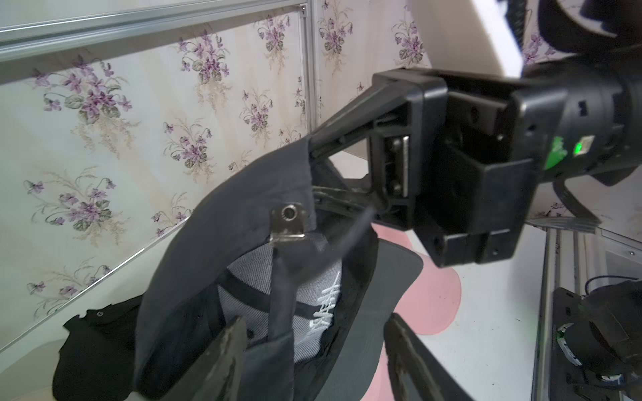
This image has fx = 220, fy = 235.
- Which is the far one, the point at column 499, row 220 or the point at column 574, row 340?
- the point at column 574, row 340
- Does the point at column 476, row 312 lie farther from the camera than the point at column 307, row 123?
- no
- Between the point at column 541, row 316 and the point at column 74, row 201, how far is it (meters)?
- 0.874 m
